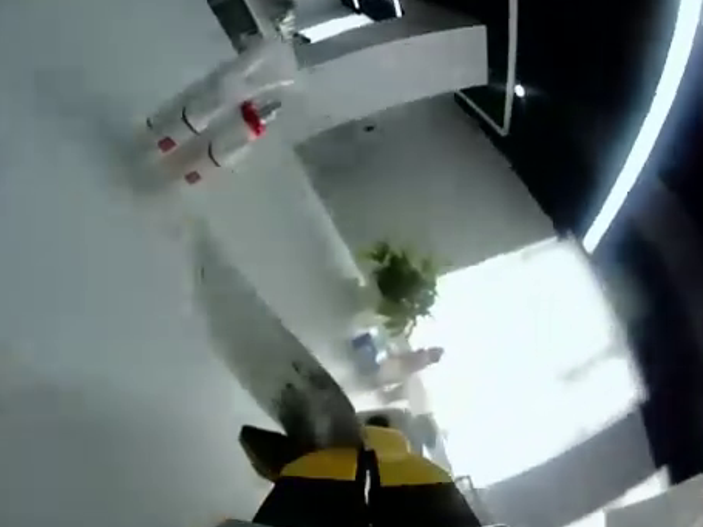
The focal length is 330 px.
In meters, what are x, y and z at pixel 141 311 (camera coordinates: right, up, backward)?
(-0.173, -0.034, -0.227)

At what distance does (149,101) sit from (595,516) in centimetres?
310.3

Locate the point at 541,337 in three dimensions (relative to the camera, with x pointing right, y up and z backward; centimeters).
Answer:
(143.8, -53.6, -213.3)

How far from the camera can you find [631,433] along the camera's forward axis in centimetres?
156.7

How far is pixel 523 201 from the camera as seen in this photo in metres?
2.66

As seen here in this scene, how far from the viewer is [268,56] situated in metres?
0.25

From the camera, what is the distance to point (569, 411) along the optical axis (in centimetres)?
182.0

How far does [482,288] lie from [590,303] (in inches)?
37.82

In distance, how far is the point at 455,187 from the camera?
2.86m

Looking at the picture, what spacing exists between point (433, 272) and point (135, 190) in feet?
3.69

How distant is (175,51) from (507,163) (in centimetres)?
311.9

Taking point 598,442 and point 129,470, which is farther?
point 598,442

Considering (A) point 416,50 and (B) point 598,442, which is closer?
(B) point 598,442

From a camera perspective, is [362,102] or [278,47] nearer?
[278,47]

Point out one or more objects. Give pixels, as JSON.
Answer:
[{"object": "white counter", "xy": [62, 282]}]

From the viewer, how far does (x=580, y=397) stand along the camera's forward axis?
1.84 metres

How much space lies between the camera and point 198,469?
0.20 metres

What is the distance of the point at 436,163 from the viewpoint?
9.930 ft
